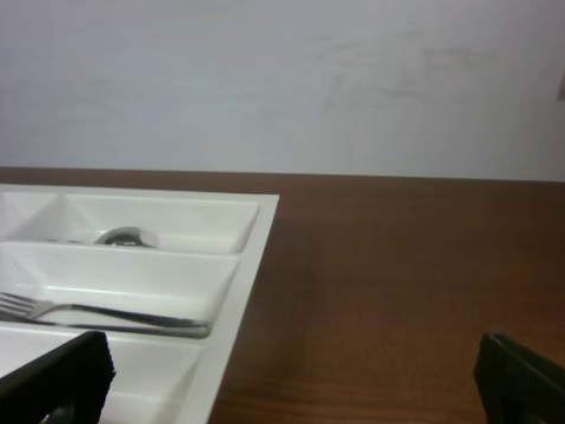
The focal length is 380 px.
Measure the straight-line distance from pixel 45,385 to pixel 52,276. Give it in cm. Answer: Approximately 36.3 cm.
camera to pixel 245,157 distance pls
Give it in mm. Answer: Somewhere near 635 mm.
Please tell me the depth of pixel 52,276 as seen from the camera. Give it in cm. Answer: That's 38.2 cm.
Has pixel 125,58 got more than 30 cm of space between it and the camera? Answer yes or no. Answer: yes
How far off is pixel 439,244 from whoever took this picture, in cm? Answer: Somewhere near 43.7 cm.
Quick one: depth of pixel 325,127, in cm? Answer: 59.1 cm from the camera.
